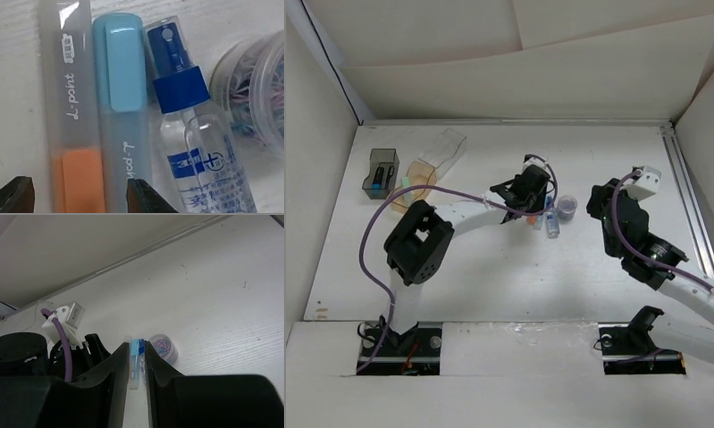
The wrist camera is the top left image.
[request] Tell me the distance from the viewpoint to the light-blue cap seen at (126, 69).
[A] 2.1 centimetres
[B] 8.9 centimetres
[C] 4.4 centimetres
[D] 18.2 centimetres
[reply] D
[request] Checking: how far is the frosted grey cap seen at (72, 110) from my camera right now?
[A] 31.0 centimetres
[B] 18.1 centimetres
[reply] B
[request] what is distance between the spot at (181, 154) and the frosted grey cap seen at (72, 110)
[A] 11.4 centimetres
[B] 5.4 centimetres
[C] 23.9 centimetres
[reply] B
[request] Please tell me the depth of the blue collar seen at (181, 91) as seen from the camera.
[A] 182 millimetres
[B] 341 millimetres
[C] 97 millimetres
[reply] A
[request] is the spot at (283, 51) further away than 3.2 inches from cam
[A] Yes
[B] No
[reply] A
